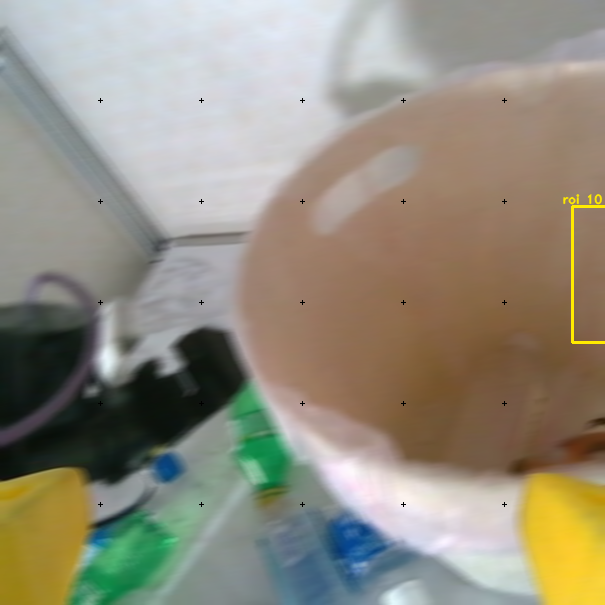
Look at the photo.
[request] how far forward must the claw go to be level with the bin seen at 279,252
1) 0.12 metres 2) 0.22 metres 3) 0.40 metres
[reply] 2) 0.22 metres
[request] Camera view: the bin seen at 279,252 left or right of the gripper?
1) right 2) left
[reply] 2) left
